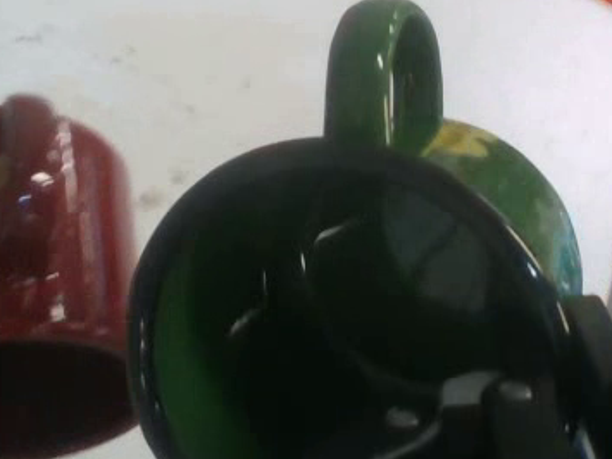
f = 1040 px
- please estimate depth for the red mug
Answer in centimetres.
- 29.9 centimeters
